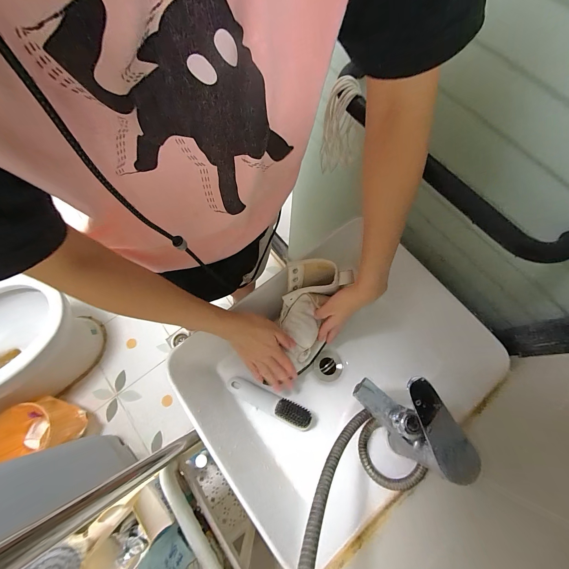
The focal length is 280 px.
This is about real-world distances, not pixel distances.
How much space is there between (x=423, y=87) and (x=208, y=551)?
1.738 feet

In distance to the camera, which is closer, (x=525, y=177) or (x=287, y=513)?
(x=525, y=177)

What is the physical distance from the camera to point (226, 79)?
21.9 cm

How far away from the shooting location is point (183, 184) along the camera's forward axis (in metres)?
0.319

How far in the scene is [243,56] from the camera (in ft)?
0.638

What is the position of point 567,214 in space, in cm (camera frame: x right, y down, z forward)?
(31.5, -7.8, 30.7)

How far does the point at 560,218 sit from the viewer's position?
313mm

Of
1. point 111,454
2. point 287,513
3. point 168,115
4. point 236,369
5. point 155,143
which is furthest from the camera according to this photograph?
point 111,454

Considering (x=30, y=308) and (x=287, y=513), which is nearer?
(x=287, y=513)

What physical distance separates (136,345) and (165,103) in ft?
3.820

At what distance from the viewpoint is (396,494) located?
0.381 metres

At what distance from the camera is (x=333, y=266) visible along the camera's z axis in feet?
1.449

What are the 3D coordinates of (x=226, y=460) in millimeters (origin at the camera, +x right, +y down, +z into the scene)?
(-85, 259, 405)

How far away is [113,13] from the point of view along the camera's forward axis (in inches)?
6.32

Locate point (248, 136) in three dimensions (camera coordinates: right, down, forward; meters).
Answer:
(-0.032, -0.133, 0.249)

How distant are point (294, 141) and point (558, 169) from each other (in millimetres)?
281

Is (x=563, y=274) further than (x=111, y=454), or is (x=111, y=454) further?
(x=111, y=454)

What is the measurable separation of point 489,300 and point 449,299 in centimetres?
5.9

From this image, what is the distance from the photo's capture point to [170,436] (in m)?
1.062

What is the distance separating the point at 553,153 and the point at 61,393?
150.0 centimetres

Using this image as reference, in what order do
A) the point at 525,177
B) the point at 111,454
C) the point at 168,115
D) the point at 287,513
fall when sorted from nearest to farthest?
the point at 168,115, the point at 525,177, the point at 287,513, the point at 111,454

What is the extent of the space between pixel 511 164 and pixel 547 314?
23.8 cm

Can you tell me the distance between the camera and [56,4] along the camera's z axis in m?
0.142
